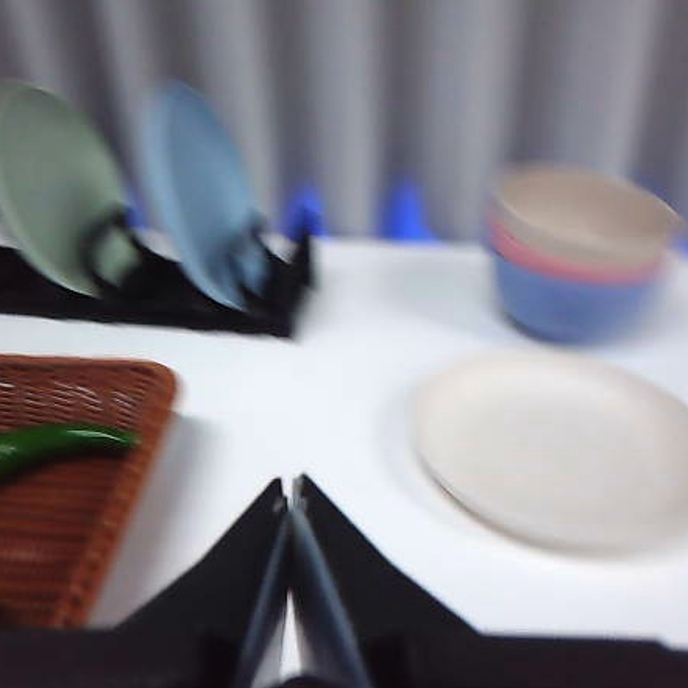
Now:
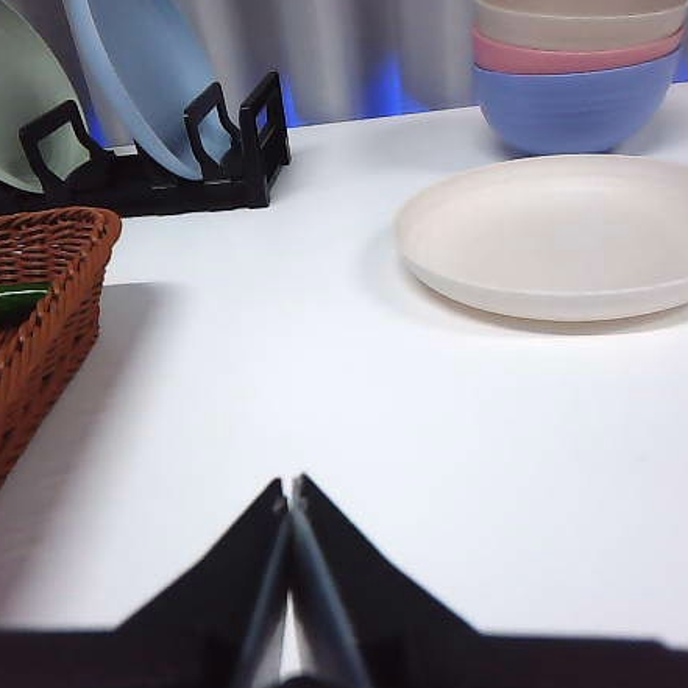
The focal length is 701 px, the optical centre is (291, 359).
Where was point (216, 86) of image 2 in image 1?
[260, 218]
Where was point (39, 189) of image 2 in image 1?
[91, 293]
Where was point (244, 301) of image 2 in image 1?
[273, 453]
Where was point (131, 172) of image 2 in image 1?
[173, 280]
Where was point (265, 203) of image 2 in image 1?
[292, 334]
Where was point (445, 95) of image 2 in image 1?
[457, 230]
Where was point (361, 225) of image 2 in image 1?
[377, 379]
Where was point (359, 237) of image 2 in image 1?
[376, 395]
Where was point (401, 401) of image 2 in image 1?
hidden
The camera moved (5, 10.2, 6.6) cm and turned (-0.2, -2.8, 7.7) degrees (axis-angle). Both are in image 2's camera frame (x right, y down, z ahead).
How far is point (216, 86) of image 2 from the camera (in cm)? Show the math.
Match in image 1: (260, 218)
Lens distortion: small
With the camera's turn undone = (260, 218) rotated by (0.2, 2.8, -7.7) degrees = (275, 219)
Parallax in y = 219 - 86 = 133 px
Pixels from centre = 219 - 359 = -140 px
Depth = (focal length * move down - pixels from centre * move ahead) / parallax = (701 * 10.2 - (-140) * 6.6) / 133 = (7150.2 - (-924)) / 133 = 8074.2 / 133 = 60.7 cm
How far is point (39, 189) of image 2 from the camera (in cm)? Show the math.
Match in image 1: (91, 293)
Lens distortion: small
With the camera's turn undone = (91, 293) rotated by (0.2, 2.8, -7.7) degrees = (120, 316)
Parallax in y = 316 - 189 = 127 px
Pixels from centre = 316 - 359 = -43 px
Depth = (focal length * move down - pixels from centre * move ahead) / parallax = (701 * 10.2 - (-43) * 6.6) / 127 = (7150.2 - (-283.8)) / 127 = 7434 / 127 = 58.5 cm
